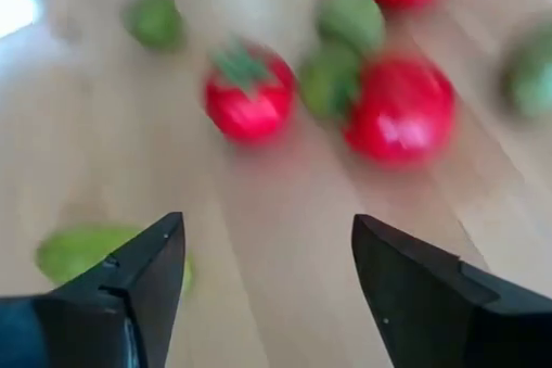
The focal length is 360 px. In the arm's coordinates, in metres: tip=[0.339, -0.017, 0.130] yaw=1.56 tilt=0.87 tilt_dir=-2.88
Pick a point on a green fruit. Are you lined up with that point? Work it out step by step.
Green fruit: at (546, 81)
Spot straight below the gripper: (320, 294)
Error right in the image ~ 0.144 m
Error up in the image ~ 0.109 m
Image right, in the arm's axes = (cos(yaw), sin(yaw)) = (cos(1.56), sin(1.56)) = (0.011, 1.000)
Image up, in the arm's axes = (-sin(yaw), cos(yaw)) = (-1.000, 0.011)
Move = error right * image right + error up * image up = 0.144 * (0.011, 1.000) + 0.109 * (-1.000, 0.011) = (-0.107, 0.145) m
Target = tip + move = (0.339, -0.017) + (-0.107, 0.145) = (0.232, 0.128) m
Distance to move = sqrt((-0.107)**2 + 0.145**2) = 0.180 m
Lined up (within 0.02 m)? 0.180 >= 0.02, so no
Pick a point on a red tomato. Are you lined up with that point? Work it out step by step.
Red tomato: at (398, 129)
Spot straight below the gripper: (320, 294)
Error right in the image ~ 0.056 m
Error up in the image ~ 0.080 m
Image right, in the arm's axes = (cos(yaw), sin(yaw)) = (cos(1.56), sin(1.56)) = (0.011, 1.000)
Image up, in the arm's axes = (-sin(yaw), cos(yaw)) = (-1.000, 0.011)
Move = error right * image right + error up * image up = 0.056 * (0.011, 1.000) + 0.080 * (-1.000, 0.011) = (-0.079, 0.057) m
Target = tip + move = (0.339, -0.017) + (-0.079, 0.057) = (0.260, 0.040) m
Distance to move = sqrt((-0.079)**2 + 0.057**2) = 0.097 m
Lined up (within 0.02 m)? 0.097 >= 0.02, so no
